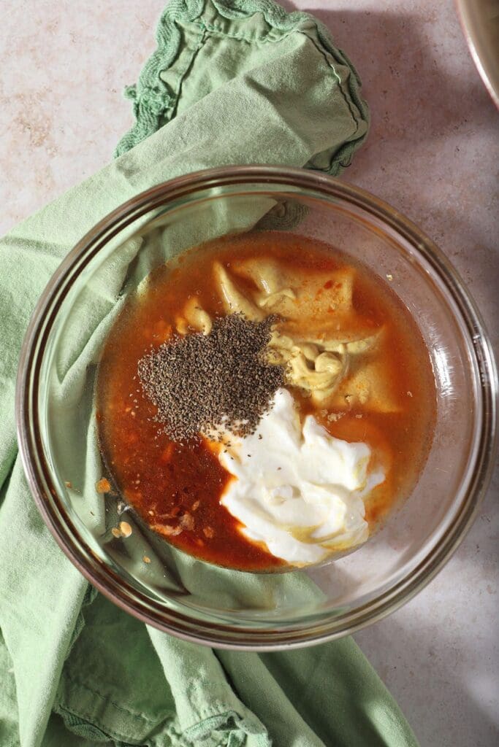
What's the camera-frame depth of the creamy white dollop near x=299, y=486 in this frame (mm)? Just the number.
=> 422
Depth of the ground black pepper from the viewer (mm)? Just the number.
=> 422
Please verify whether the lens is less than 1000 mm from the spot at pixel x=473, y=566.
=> Yes.
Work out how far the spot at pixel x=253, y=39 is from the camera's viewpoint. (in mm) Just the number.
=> 451
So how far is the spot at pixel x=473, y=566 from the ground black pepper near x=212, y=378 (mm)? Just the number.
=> 155
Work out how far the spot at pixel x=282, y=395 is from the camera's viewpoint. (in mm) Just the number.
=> 421
